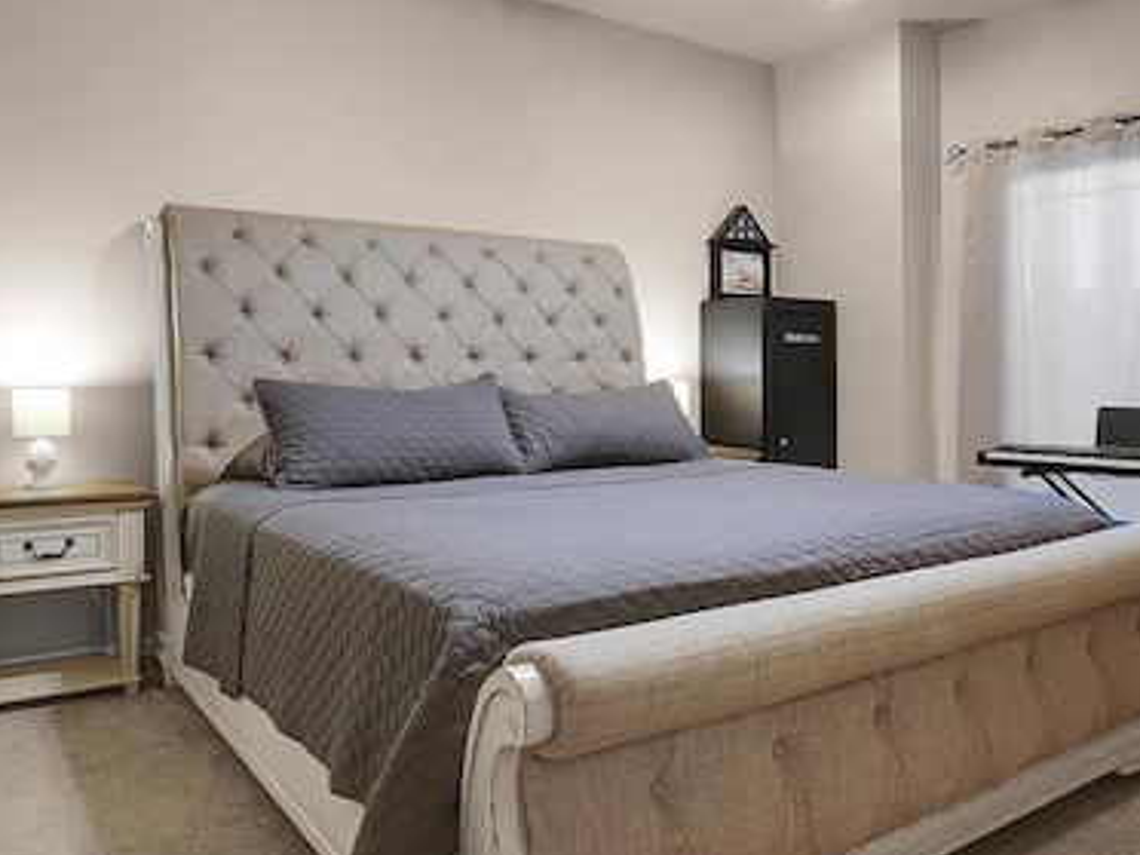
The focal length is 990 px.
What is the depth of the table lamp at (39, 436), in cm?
291.2
